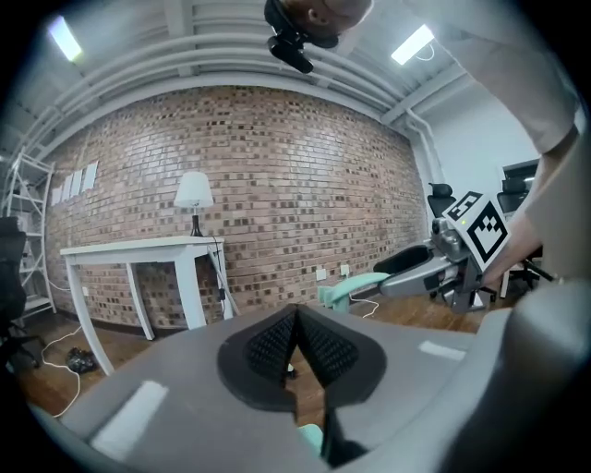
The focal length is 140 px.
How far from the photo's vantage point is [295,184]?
115.8 centimetres

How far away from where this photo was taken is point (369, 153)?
1.633 m

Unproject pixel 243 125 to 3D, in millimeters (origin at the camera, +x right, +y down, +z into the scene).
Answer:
(-470, -1018, 1025)

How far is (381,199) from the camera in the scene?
5.266 ft

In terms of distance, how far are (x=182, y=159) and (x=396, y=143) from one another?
130.77 inches

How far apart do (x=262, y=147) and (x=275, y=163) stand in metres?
0.197

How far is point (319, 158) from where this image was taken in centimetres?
128.8

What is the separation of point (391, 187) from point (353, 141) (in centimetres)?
85.4

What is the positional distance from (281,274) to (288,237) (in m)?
0.294

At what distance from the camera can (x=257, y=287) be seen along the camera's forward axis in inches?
38.27

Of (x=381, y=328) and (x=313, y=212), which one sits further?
(x=313, y=212)

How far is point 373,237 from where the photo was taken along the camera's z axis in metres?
1.469

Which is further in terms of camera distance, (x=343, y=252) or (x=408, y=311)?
(x=343, y=252)

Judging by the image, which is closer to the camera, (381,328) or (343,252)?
(381,328)

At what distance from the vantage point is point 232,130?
3.230 ft

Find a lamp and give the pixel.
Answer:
[194,192]

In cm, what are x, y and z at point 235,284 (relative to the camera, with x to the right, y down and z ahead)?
(-42.6, 33.7, 91.7)

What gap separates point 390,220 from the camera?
5.364 feet
